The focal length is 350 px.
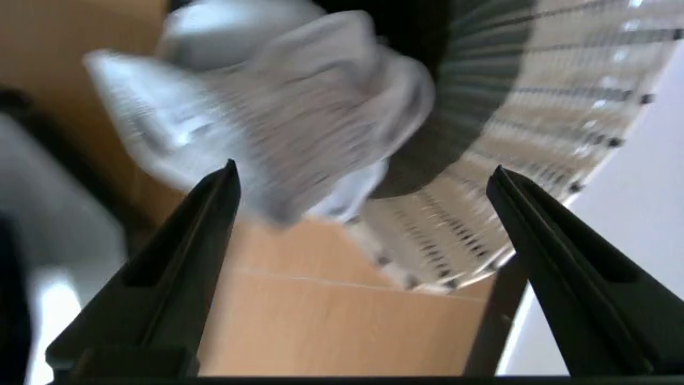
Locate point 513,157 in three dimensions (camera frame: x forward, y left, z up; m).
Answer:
(0.332, -0.165, 0.035)

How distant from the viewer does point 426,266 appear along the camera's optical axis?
11.17 inches

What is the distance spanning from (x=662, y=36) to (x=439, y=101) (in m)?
0.270

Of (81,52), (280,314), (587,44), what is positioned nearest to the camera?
(587,44)

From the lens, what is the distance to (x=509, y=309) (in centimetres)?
71.8

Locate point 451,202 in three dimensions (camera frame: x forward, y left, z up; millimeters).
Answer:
(352, -111, -9)

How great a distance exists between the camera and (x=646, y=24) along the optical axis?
0.249m

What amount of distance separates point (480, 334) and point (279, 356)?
442mm

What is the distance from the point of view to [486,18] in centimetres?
42.4

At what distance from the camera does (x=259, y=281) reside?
0.643 m

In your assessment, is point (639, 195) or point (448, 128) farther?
point (639, 195)

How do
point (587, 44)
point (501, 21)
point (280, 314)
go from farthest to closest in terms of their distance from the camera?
1. point (280, 314)
2. point (501, 21)
3. point (587, 44)

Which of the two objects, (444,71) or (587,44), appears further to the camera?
(444,71)

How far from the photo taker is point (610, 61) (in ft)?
0.905

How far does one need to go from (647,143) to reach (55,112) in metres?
0.972

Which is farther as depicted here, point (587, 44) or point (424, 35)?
point (424, 35)

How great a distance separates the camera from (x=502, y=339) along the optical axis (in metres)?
0.709

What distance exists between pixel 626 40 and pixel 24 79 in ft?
2.346

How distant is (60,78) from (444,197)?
0.565 metres

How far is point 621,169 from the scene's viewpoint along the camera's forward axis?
64.2 centimetres

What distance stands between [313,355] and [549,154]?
59.4cm

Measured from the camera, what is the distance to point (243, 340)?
2.163 ft

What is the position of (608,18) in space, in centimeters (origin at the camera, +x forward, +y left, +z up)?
(27.6, -21.5, 14.1)
